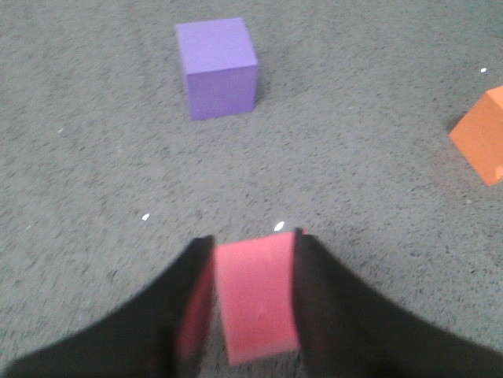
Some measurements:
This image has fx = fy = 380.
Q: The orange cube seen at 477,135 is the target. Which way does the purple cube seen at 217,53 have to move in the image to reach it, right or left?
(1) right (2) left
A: (1) right
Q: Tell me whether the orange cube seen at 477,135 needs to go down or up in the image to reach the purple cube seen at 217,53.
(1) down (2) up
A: (2) up
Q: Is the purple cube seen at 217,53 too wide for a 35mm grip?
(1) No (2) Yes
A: (2) Yes
